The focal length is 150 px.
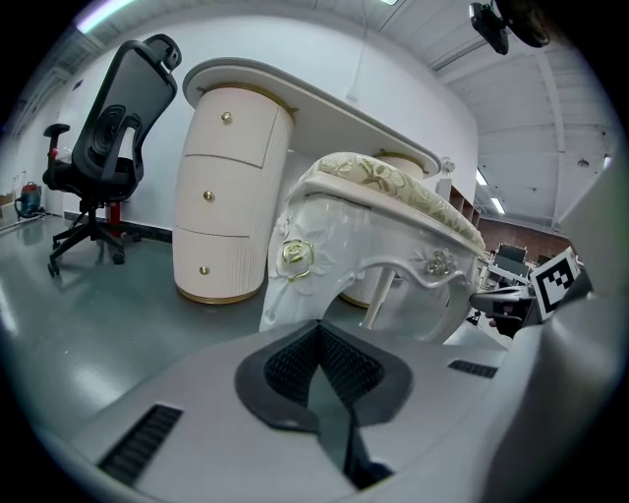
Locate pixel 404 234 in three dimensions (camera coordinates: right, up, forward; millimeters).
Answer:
(83, 16, 127)

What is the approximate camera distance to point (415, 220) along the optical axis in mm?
117

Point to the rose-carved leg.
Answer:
(294, 276)

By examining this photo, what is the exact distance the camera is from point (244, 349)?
0.069 m

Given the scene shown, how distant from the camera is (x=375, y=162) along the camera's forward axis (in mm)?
95

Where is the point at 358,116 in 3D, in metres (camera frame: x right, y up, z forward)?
(0.133, 0.421, 0.358)

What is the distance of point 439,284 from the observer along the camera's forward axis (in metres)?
0.142

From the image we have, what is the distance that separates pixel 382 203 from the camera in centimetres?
9.8

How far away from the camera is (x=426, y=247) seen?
13.1 centimetres

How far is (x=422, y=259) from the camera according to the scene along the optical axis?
13.3 cm

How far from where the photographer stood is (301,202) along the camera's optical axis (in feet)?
0.370

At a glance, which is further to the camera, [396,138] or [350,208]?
[396,138]

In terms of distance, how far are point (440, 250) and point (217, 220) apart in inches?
17.71

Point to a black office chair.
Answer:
[114, 127]

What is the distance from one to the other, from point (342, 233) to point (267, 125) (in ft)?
1.401

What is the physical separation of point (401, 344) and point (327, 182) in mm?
110

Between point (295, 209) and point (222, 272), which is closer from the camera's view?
point (295, 209)
